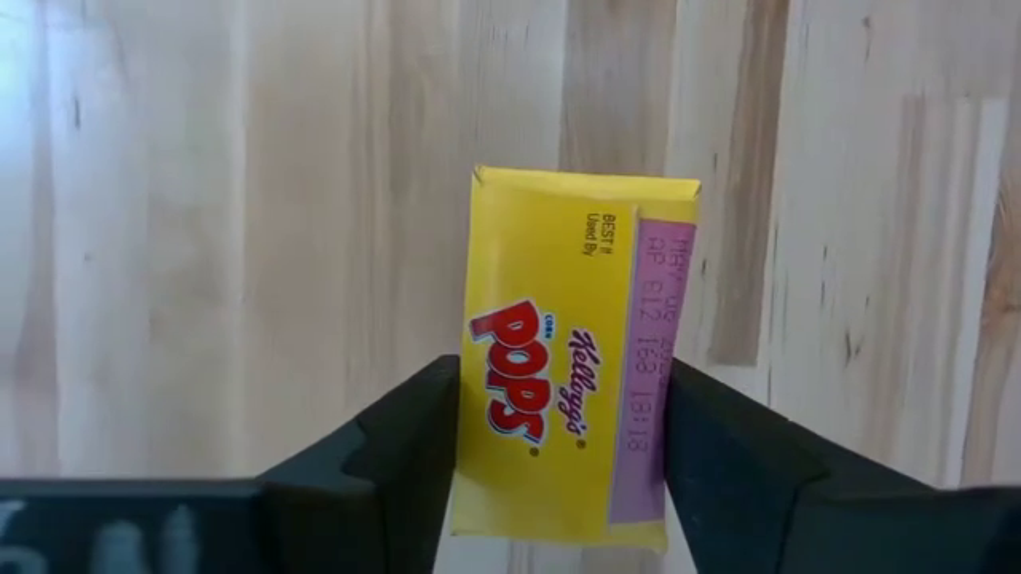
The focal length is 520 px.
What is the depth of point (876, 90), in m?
0.21
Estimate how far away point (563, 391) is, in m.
0.09
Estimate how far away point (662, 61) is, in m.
0.21
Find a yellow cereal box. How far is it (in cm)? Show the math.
Location: (583, 238)
Edges: (559, 541), (586, 176)
Size in pixels = √((586 − 559)² + (541 − 176)²) = 366 px
Actual size ≈ 6.7 cm
Distance from the camera = focal length × actual size ÷ size in pixels = 520 × 6.7 ÷ 366 = 9.5 cm
